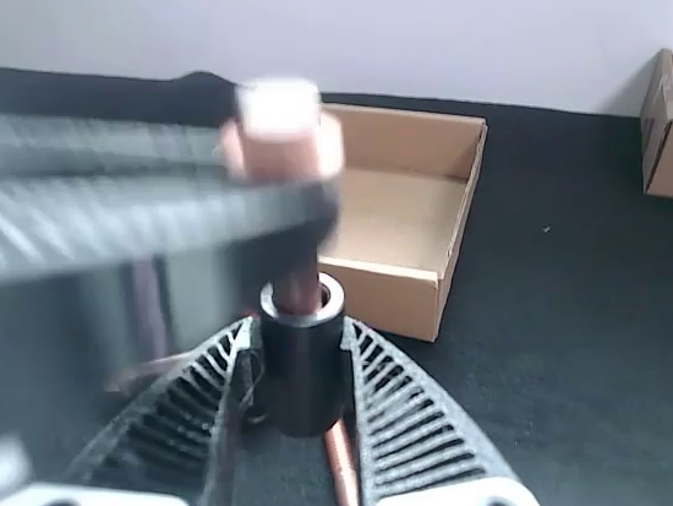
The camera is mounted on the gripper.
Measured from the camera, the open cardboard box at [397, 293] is 250 mm away.
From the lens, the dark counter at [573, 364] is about 251 mm away.
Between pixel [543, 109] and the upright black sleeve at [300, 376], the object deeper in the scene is pixel [543, 109].
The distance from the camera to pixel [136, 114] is 485 mm.
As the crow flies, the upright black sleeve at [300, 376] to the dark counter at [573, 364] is 175 mm.
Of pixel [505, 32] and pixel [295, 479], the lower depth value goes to pixel [295, 479].
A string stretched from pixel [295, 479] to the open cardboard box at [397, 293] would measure 89 mm.
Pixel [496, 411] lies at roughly 234 mm from the camera.
